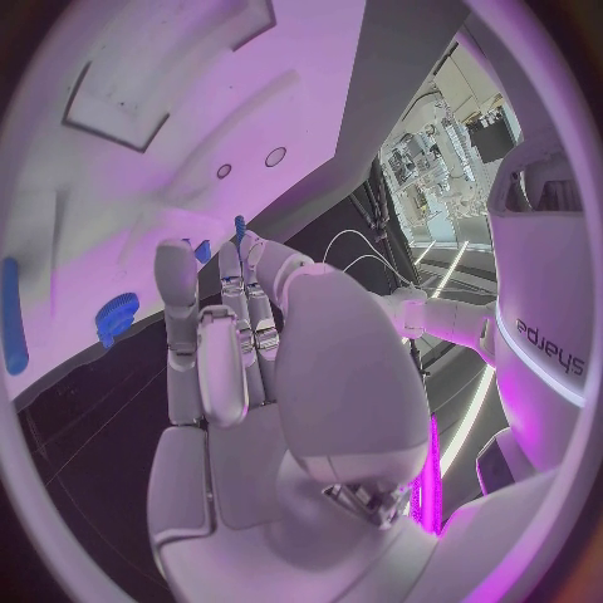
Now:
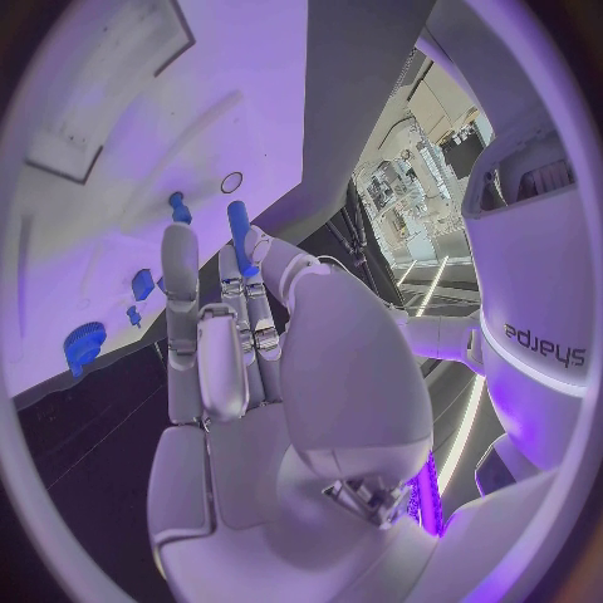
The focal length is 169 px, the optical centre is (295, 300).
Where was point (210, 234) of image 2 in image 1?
[248, 204]
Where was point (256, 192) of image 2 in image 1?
[295, 166]
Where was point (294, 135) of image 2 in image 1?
[335, 114]
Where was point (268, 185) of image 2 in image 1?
[305, 159]
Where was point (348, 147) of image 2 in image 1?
[380, 126]
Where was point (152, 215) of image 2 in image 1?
[200, 185]
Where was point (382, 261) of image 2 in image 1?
[401, 238]
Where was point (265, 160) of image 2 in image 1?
[307, 136]
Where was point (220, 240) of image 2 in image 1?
[254, 210]
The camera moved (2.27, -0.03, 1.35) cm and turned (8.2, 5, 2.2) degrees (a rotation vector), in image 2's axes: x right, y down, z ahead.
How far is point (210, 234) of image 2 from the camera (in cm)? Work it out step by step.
Match in image 1: (248, 204)
Lens distortion: too large to triangulate
Estimated depth ≈ 17.9 cm
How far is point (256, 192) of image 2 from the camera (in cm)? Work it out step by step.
Match in image 1: (295, 166)
Lens distortion: too large to triangulate
Estimated depth ≈ 17.8 cm
